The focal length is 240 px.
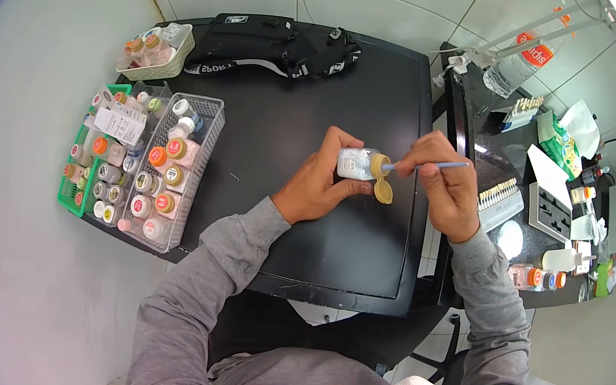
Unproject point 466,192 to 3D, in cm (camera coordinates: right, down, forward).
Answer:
(16.9, -0.1, 21.3)

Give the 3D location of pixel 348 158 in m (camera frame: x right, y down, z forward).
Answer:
(0.052, -0.044, 0.299)

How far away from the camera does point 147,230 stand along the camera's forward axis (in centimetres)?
29.6

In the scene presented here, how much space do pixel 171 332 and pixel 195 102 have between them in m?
0.375

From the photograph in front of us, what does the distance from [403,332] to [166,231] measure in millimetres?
549

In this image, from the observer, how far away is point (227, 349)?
418 millimetres

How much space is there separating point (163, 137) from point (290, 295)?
13.91 inches

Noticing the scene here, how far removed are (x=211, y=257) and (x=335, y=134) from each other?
0.765ft

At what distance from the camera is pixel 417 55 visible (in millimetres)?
488

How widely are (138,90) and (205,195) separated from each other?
280mm

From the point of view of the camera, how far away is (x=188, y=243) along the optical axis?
0.382m

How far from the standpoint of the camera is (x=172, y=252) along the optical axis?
359mm

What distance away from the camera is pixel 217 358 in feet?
1.385

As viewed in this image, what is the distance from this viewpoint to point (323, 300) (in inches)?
14.02

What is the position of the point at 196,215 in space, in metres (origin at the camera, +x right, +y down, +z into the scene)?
(-0.202, 0.041, 0.399)

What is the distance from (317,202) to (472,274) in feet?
0.774

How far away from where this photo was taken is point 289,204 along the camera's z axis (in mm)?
316

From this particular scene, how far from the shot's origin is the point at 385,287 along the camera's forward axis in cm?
36.6
